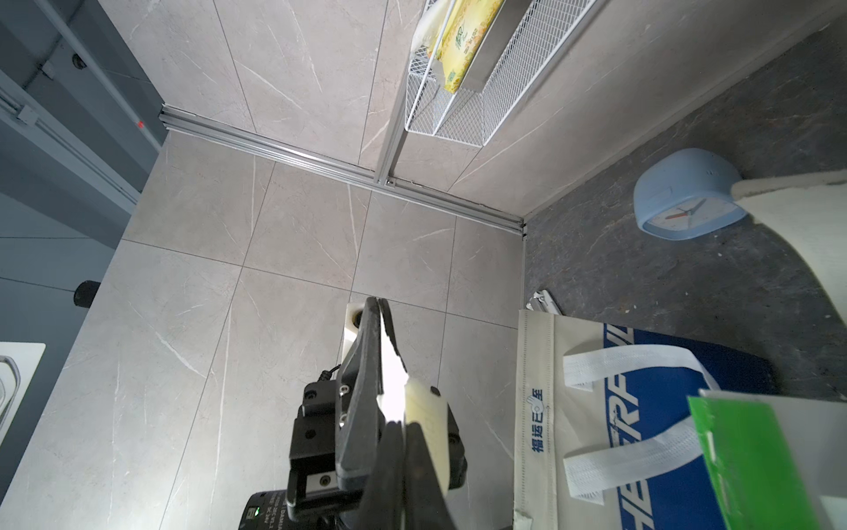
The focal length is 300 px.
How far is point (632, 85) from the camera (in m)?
0.459
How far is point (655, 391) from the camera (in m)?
0.285
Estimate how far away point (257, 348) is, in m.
0.646
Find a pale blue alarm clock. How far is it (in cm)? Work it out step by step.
Location: (683, 203)
Endpoints: (672, 154), (700, 235)
Size in the image = √((700 − 672)² + (235 − 154)²) = 86 px
Real size ≈ 10.5 cm
Depth = focal length × real size / size in the image = 300 × 10.5 / 86 = 36.6 cm
